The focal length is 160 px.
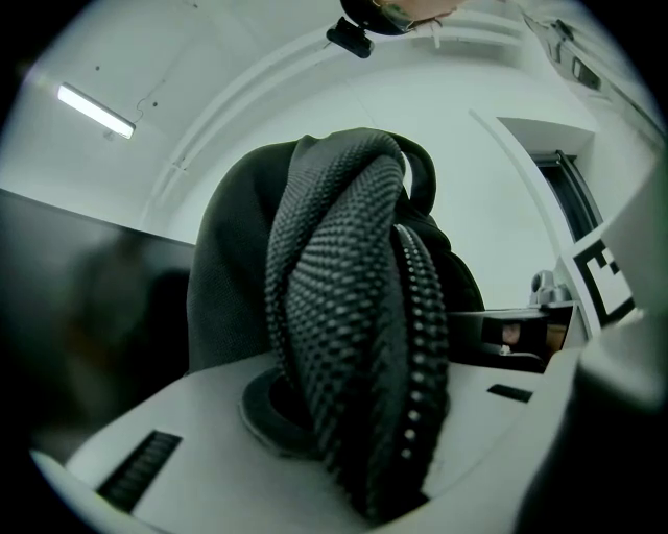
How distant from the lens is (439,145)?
1.805 feet

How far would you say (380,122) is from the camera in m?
0.674

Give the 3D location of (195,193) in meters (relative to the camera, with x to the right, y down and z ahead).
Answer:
(-1.719, -0.886, 1.443)

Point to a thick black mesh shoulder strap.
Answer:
(355, 343)

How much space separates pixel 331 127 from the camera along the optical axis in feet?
2.548

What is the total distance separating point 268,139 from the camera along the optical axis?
1.030 m

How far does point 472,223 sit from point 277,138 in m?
1.379

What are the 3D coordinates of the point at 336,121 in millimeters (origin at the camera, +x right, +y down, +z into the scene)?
(1, -898, 775)

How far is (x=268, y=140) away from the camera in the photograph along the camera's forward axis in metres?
1.028

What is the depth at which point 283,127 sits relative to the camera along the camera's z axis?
99.6cm

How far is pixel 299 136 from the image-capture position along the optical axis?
2.880 ft

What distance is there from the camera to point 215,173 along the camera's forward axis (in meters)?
1.310
